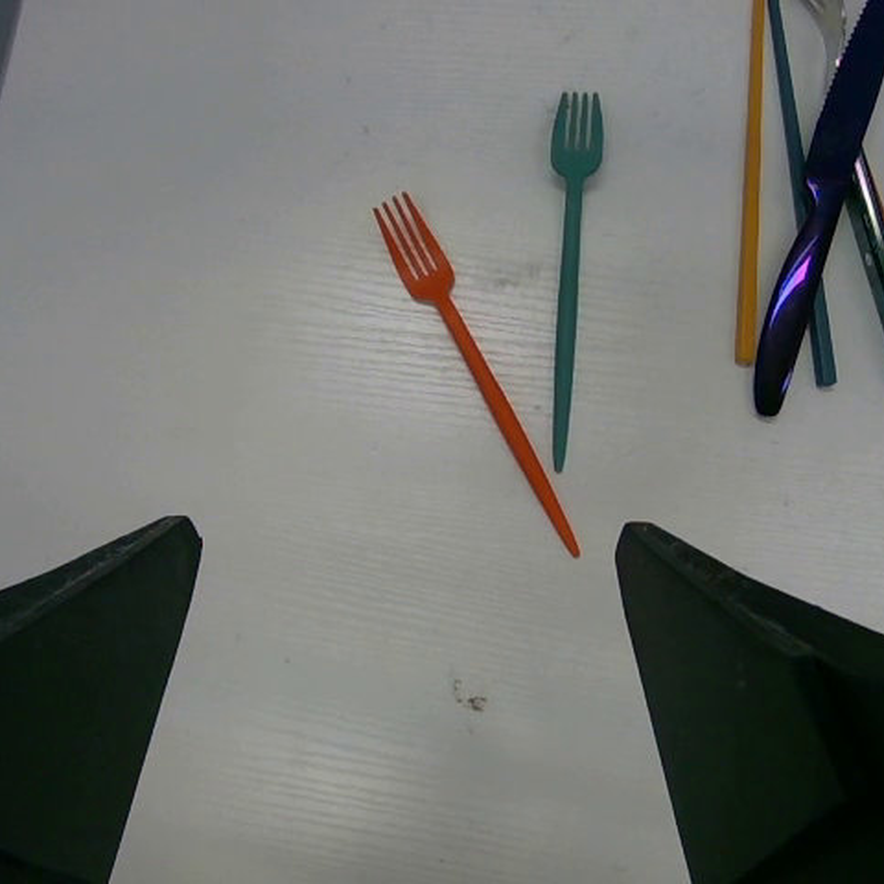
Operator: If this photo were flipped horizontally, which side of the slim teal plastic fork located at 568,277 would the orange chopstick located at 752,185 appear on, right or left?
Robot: left
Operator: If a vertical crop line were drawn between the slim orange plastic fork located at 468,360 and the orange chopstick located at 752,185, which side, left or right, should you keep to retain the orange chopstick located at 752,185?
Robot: right
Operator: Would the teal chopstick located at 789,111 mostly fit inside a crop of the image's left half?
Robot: no
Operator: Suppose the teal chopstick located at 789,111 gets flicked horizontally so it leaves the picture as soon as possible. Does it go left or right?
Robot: right
